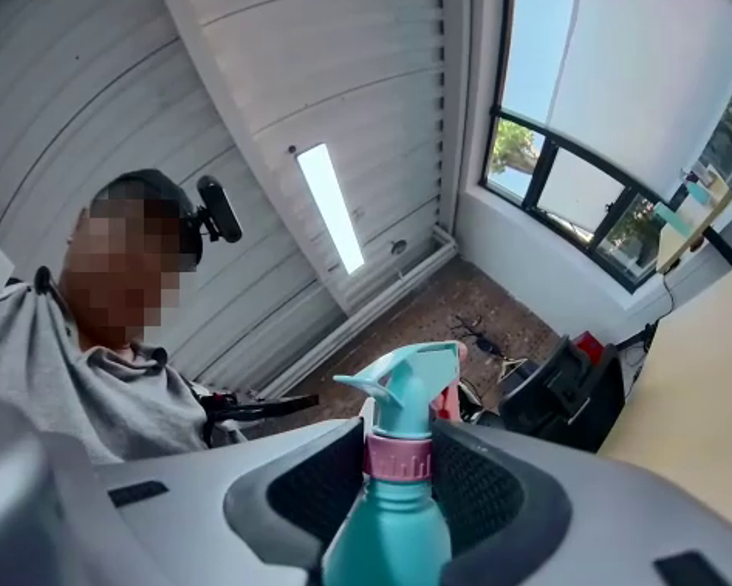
**Now find how far the surface at [260, 122] is from the surface at [590, 285]. Give it in m.**
3.08 m.

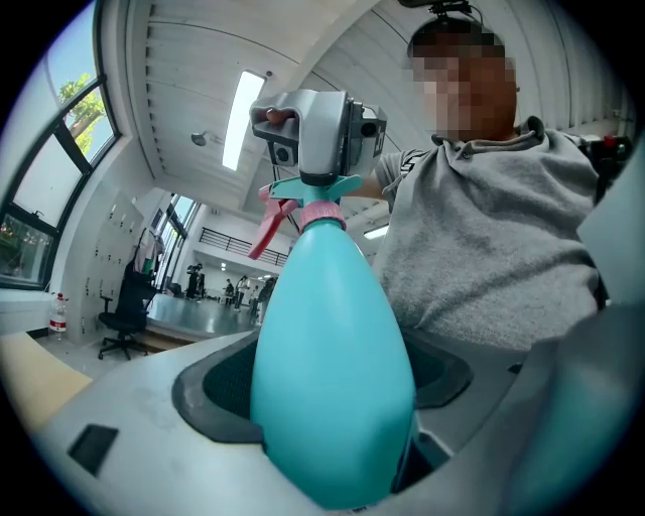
**Now find how far the surface at [239, 180] is from the surface at [230, 155]. Give it in m.**
0.95 m.

